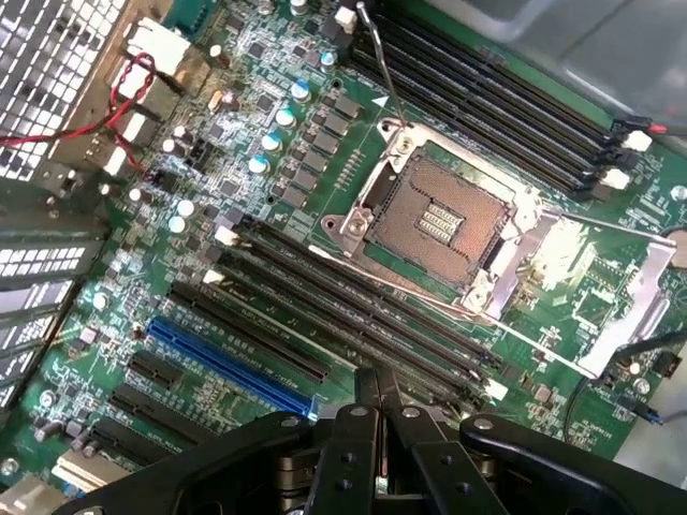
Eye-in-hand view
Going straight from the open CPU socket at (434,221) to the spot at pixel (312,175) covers 0.065 m.
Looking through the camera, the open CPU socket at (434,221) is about 0.213 m away.
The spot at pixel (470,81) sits 0.207 m from the camera.
